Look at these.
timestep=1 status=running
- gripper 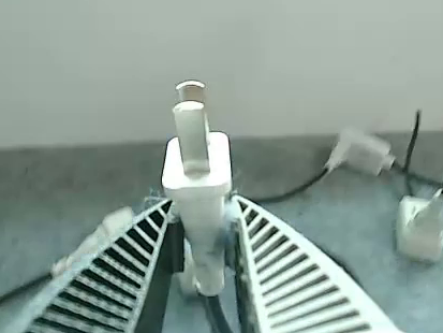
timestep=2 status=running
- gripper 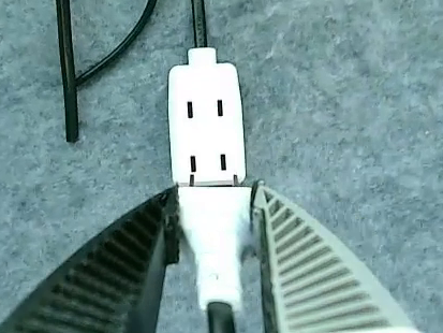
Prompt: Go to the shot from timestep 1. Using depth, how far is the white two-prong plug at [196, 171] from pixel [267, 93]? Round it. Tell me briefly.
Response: ~37 cm

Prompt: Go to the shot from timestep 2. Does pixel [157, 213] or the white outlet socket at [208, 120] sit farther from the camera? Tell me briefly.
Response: The white outlet socket at [208, 120], by depth.

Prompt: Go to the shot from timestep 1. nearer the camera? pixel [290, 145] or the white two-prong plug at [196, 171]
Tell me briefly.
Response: Pretty sure it's the white two-prong plug at [196, 171].

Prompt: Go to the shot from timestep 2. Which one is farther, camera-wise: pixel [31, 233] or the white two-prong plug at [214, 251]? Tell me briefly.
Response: Pixel [31, 233] is deeper.

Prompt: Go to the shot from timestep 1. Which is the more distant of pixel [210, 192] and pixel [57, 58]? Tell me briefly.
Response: I think pixel [57, 58].

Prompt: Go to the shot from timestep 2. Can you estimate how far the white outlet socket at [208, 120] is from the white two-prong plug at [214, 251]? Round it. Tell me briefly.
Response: Estimated: 8 cm.

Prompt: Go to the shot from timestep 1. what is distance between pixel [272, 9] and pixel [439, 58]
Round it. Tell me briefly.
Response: About 19 cm.

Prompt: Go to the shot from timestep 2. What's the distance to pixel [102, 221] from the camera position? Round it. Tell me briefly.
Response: Looks like 21 cm.

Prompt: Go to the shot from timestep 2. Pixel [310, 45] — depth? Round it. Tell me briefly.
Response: The depth is 21 cm.

